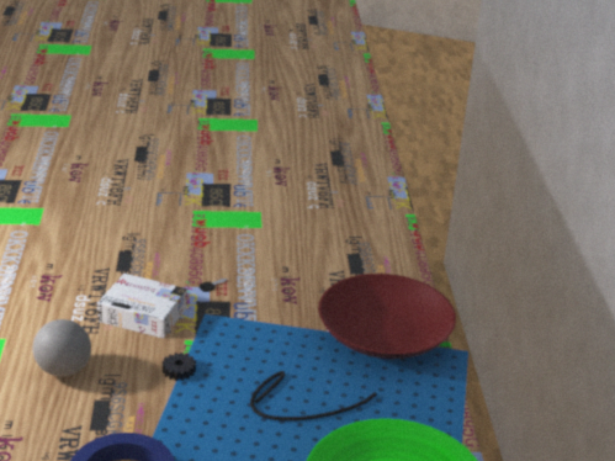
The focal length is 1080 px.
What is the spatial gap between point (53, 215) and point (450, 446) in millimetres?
714

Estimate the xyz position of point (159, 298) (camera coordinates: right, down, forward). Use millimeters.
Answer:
(-186, 86, 1350)

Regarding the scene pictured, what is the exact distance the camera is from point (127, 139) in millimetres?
1787

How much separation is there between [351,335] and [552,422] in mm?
693

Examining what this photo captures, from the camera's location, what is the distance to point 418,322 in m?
1.38

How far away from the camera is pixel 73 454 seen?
3.762ft

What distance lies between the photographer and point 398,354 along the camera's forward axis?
4.165ft

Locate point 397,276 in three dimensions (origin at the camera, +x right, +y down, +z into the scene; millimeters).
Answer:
(118, 61, 1411)

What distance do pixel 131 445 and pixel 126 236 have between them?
460mm

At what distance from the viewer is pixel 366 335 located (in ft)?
4.42

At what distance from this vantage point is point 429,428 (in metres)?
1.18

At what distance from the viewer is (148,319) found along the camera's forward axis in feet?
4.34

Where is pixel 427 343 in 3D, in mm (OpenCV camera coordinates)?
(149, 140, 1334)

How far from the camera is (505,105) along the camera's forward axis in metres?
2.26

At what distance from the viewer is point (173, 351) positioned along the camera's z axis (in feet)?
4.29
